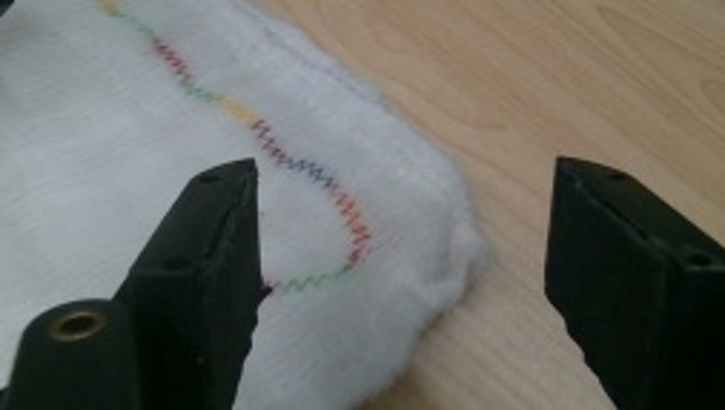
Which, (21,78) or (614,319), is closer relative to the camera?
(614,319)

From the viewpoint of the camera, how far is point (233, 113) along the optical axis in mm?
165

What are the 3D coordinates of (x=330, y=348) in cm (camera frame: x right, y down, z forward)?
(-0.7, 3.1, 13.9)

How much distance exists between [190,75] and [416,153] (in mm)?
67

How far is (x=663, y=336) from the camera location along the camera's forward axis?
0.235 feet

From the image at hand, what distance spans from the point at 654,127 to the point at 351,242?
97 millimetres

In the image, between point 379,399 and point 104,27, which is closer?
point 379,399

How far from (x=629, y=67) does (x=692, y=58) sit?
2.2 cm

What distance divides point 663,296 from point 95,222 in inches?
4.91

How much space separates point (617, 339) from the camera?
81 millimetres

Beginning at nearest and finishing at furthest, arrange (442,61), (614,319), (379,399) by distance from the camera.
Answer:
(614,319) → (379,399) → (442,61)

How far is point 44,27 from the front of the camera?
6.73 inches

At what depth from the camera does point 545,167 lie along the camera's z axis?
0.554 feet

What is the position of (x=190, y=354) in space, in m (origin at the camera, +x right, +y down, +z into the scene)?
(-0.019, 0.016, 0.070)

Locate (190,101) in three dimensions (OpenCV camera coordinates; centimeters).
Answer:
(-4.7, -2.8, 16.6)

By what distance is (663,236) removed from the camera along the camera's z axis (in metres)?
0.075

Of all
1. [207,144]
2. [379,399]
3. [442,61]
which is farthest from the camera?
[442,61]

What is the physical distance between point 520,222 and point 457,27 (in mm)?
65

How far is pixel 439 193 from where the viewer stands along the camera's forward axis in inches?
6.00

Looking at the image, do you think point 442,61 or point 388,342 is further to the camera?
point 442,61

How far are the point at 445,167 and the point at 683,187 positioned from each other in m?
0.069

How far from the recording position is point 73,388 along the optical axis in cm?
5.9

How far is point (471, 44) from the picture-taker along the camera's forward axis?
185 mm
